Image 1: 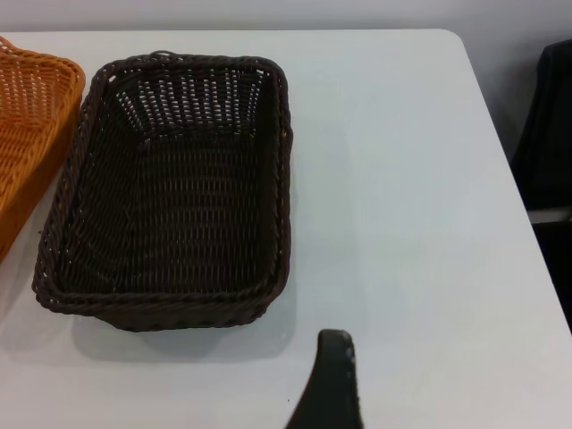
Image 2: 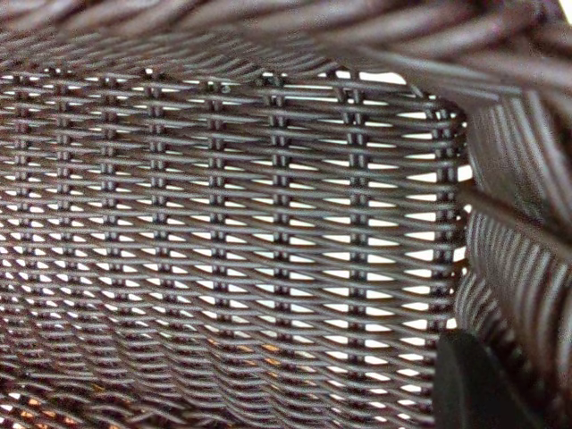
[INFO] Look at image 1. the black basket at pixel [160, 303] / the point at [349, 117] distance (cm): 34
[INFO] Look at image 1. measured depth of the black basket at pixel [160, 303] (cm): 42
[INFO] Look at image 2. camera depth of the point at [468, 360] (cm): 11
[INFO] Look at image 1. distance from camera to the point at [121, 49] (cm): 70
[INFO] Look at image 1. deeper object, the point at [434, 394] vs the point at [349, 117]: point at [349, 117]
